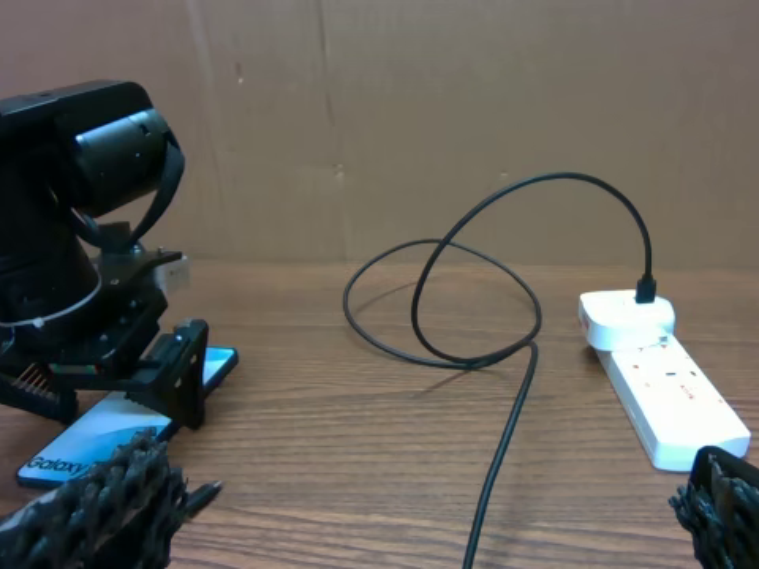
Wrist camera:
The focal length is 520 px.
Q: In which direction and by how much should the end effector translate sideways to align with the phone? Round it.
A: 24 cm left
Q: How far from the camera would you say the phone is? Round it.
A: 37 cm
